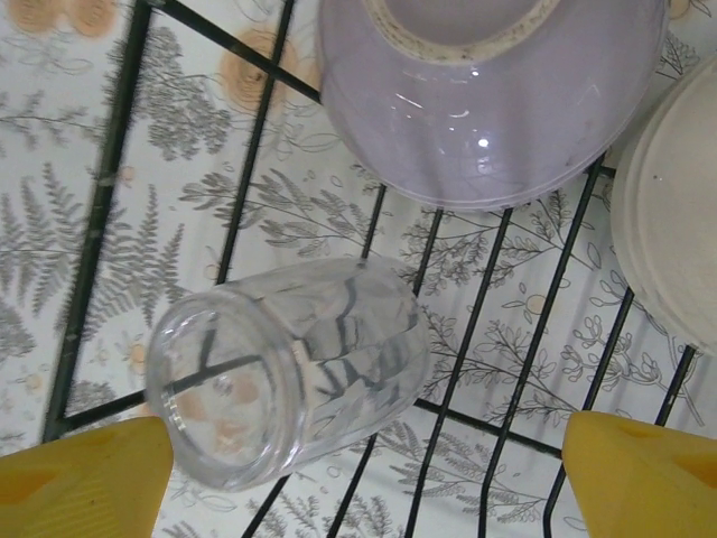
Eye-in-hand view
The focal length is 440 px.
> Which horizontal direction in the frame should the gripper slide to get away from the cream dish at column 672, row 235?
Left.
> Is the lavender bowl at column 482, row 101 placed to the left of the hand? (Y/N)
N.
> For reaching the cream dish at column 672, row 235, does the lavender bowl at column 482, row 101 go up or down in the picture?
Down.
